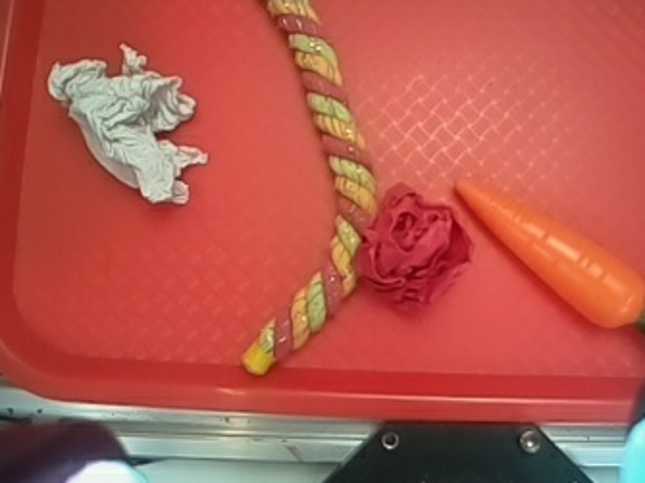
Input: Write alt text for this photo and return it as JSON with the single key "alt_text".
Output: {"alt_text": "A red tray holding a crumpled white wad, a twisted multicolored rope-like item, a crumpled red wad and an orange toy carrot."}
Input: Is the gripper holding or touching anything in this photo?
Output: No, the gripper does not appear to be holding or touching any of the items on the tray.
Input: In this image, which is closer: the dark red paper wad at pixel 411,243 or pixel 47,258?
Output: The dark red paper wad at pixel 411,243
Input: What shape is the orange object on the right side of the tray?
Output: It is a long cone that tapers to a rounded point.
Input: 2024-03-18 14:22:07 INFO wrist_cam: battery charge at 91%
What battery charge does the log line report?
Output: 91%
Input: Range to the white paper at pixel 126,124?
Output: About 26.4 cm
Input: distance camera the toy carrot at pixel 570,268
Output: About 25.2 cm
